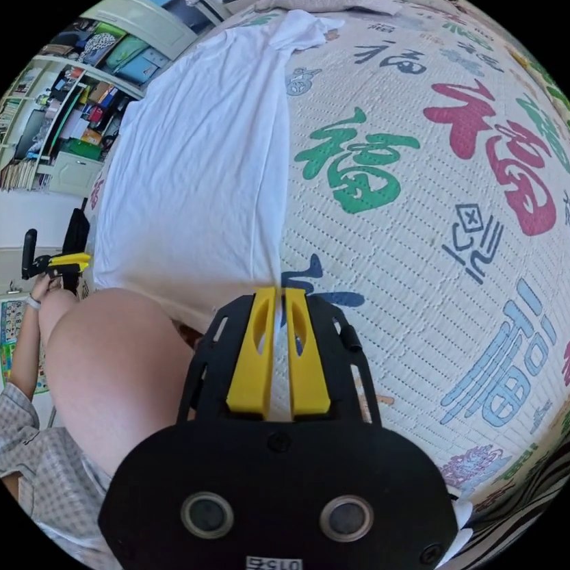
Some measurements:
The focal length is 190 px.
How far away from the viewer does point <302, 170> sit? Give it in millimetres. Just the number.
173

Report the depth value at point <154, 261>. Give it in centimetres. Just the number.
25.7

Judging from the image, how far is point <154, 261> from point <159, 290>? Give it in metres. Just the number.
0.045

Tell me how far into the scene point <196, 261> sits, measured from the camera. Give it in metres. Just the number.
0.220

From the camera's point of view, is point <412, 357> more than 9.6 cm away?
yes

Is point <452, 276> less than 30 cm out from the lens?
yes

